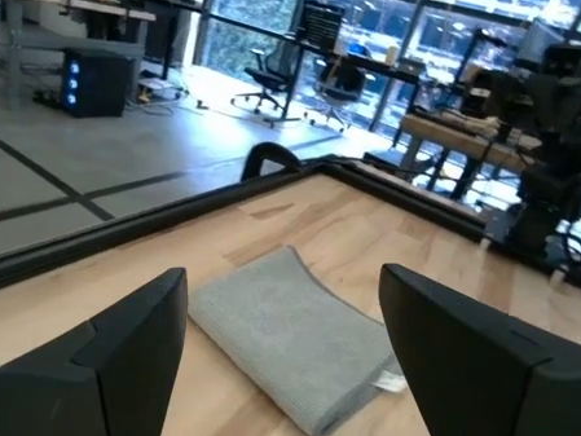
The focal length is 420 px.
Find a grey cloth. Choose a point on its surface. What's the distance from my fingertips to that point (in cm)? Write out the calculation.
Where the fingertips would meet: pixel (282, 285), depth ≈ 11.0 cm
Grey cloth: pixel (309, 348), depth ≈ 33.9 cm
Ahead = object depth - fingertip depth = 33.9 - 11.0 = 22.9 cm
Right of the fingertips ≈ 4.4 cm
Down from the fingertips ≈ 9.2 cm
Distance = √(ahead² + right² + down²) = √(22.9² + 4.4² + 9.2²) = 25.1 cm
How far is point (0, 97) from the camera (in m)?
3.481
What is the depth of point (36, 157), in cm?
266.6
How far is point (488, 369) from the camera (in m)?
0.066
